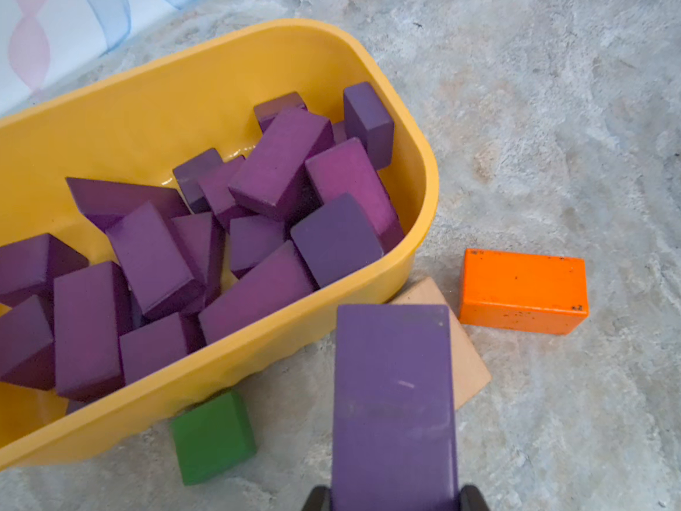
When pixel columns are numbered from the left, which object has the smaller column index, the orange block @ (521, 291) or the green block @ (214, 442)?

The green block.

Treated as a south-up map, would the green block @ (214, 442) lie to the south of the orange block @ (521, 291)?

No.

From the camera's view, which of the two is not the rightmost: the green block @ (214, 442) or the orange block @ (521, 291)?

The green block.

